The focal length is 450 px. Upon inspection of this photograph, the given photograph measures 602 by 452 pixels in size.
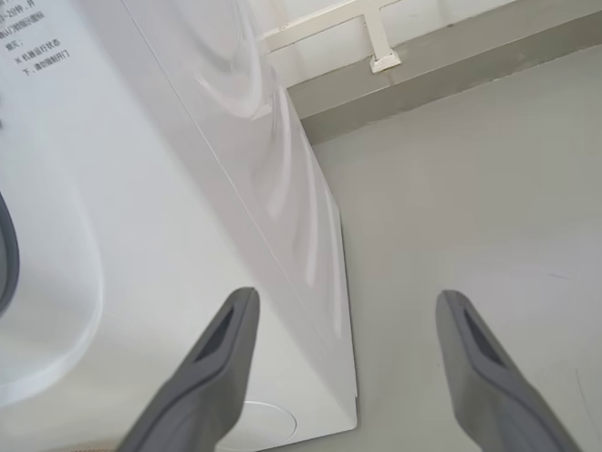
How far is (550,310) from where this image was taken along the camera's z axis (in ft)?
1.56

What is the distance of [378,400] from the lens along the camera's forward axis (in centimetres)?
48.4

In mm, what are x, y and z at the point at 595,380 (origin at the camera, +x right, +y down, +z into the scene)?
(280, 147, 400)

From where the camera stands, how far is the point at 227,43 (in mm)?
424

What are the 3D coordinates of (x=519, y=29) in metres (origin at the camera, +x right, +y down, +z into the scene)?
(0.448, -0.402, 0.878)

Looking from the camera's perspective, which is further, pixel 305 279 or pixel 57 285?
pixel 305 279

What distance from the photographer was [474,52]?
87.8 cm

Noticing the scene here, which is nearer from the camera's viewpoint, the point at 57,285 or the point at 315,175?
the point at 57,285

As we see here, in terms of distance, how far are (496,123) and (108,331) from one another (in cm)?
71.6

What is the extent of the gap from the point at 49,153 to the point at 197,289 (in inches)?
5.00

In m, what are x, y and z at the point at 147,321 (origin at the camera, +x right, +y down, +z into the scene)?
(-0.116, 0.073, 0.347)

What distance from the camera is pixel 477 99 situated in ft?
2.88

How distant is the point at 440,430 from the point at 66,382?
1.149 feet

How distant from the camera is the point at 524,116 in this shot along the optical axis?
77.1 centimetres

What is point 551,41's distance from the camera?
85.4 centimetres

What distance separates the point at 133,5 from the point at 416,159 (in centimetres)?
61.4

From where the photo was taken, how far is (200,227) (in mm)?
293

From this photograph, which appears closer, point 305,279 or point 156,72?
point 156,72

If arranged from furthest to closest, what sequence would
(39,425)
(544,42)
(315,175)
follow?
(544,42) > (315,175) > (39,425)

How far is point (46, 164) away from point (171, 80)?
0.09m

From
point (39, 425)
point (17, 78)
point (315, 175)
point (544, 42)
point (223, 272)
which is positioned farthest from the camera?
point (544, 42)

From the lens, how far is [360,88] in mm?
948

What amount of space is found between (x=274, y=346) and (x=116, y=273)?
132 millimetres
